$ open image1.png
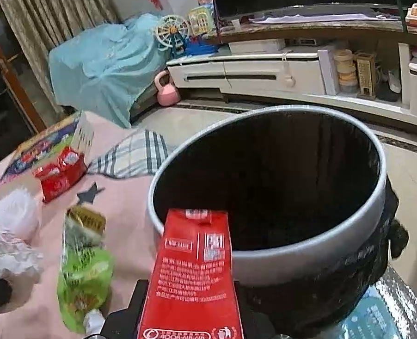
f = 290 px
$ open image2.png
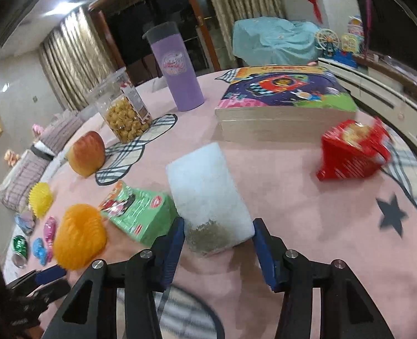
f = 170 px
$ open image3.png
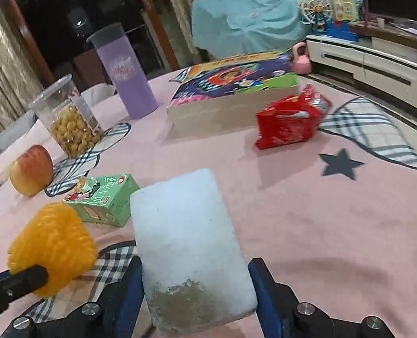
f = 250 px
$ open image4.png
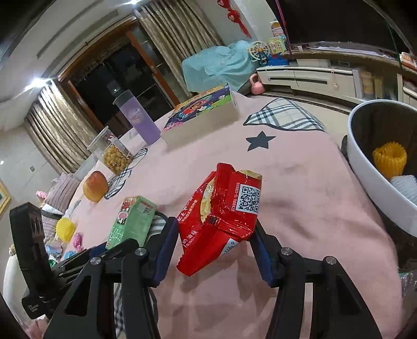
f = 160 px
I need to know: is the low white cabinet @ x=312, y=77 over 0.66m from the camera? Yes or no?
yes
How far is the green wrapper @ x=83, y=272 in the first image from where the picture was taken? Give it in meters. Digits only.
0.19
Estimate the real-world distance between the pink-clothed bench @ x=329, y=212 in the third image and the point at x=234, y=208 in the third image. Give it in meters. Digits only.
0.08
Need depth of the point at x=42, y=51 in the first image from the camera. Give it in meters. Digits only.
2.12
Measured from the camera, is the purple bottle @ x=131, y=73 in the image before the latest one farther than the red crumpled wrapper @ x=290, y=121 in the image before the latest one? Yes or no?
yes
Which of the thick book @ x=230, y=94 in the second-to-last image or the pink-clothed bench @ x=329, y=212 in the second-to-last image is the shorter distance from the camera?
pink-clothed bench
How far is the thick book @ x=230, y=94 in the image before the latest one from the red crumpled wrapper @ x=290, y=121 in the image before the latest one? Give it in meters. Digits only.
0.10
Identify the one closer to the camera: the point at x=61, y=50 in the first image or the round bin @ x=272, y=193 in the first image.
round bin @ x=272, y=193 in the first image
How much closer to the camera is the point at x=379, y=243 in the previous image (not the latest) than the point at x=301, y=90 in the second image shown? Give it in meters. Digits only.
0.04
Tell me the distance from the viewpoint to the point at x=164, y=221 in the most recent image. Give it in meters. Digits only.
0.20
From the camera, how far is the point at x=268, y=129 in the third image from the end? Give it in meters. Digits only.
0.19
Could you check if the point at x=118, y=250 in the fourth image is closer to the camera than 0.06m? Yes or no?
no
